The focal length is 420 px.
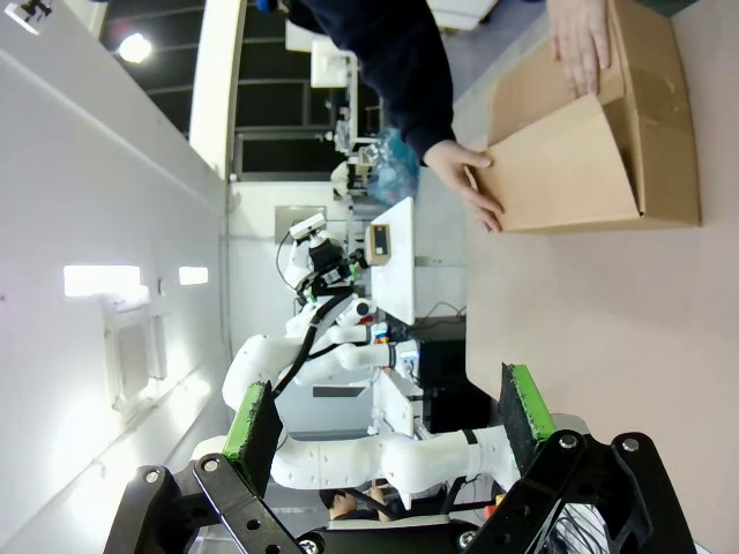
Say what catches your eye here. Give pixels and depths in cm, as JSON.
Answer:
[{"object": "box", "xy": [601, 162], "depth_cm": 36.2}]

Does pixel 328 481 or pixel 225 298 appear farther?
pixel 225 298

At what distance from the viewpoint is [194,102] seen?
13.406ft

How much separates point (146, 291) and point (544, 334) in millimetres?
2866

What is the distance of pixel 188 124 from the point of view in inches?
162.53

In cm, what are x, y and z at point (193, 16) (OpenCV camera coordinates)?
(-205.2, -311.1, 385.3)

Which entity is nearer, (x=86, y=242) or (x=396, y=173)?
(x=86, y=242)

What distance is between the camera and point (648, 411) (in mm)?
429

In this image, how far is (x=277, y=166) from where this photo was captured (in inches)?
191.79

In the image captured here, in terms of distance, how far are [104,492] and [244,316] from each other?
10.995ft

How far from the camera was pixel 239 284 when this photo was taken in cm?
504.0

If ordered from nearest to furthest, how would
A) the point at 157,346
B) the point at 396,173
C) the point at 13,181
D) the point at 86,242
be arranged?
1. the point at 13,181
2. the point at 86,242
3. the point at 157,346
4. the point at 396,173

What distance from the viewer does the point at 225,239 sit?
16.256 feet

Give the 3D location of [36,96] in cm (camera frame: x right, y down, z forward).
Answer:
(-153.3, -86.6, 133.5)

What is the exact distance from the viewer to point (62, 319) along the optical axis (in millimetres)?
1717

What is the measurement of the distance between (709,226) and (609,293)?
0.648ft

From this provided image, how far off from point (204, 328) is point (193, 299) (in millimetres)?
446

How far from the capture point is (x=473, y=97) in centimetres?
264.2
